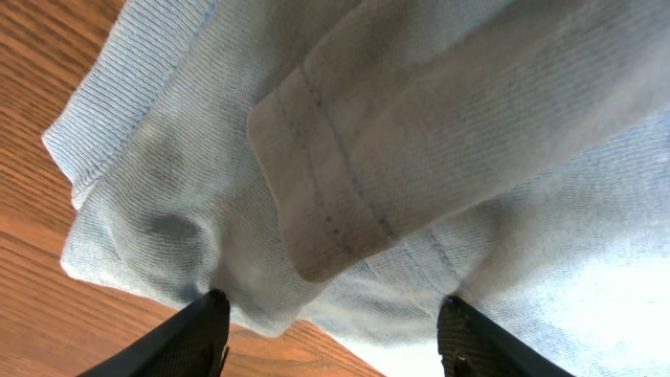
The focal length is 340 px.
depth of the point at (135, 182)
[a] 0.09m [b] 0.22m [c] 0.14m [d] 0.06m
[a]
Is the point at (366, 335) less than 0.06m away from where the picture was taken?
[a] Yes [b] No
[b]
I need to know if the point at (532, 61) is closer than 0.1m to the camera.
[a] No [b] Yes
[b]
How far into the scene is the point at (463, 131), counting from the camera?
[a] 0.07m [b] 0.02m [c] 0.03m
[a]
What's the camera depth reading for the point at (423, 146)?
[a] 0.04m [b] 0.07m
[b]
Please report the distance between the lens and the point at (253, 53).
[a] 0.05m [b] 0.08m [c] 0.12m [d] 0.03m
[b]
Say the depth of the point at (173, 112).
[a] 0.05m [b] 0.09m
[b]
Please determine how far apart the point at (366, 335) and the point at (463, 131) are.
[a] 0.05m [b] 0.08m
[b]
